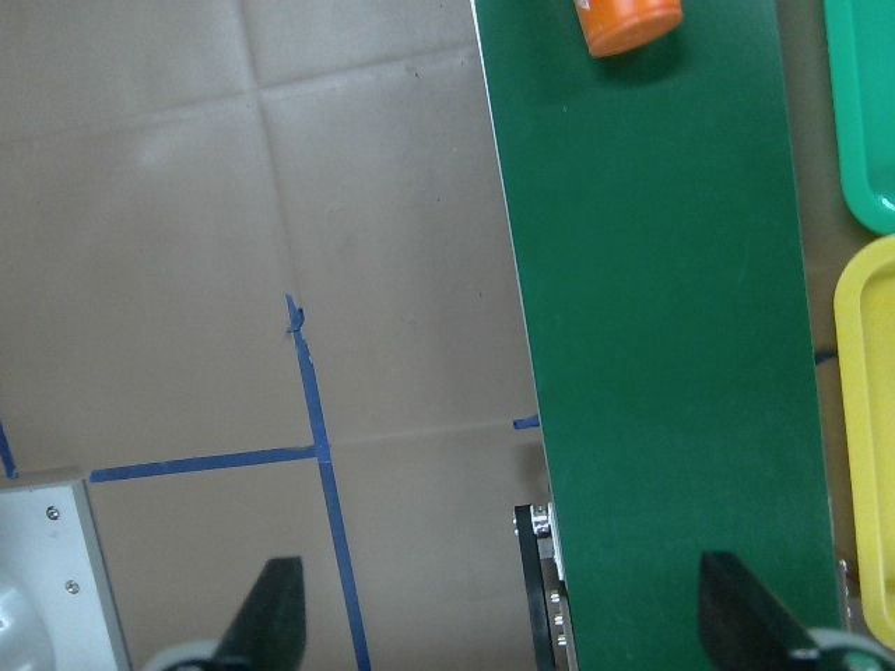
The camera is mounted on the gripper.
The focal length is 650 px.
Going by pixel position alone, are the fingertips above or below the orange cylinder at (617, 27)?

below

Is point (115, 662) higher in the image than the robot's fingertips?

no

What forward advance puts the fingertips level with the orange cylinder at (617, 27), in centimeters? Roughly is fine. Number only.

16

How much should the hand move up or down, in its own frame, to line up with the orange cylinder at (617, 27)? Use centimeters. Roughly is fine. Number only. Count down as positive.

-19

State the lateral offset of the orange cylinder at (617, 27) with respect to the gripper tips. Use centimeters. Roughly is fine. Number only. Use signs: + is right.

7

